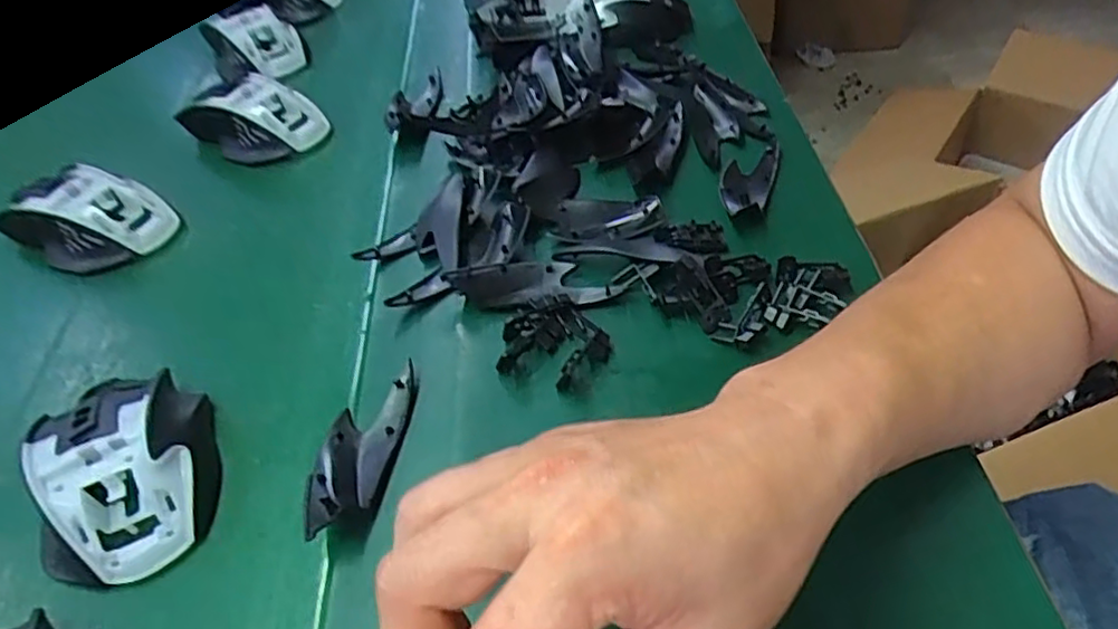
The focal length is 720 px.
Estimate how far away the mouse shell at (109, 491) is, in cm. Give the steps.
Edge pixels: (118, 377), (118, 586)
Real size ≈ 9.7 cm
Size in pixels = 586 - 377 = 209 px
Depth = focal length · real size / size in pixels = 720 · 9.7 / 209 = 33.4 cm
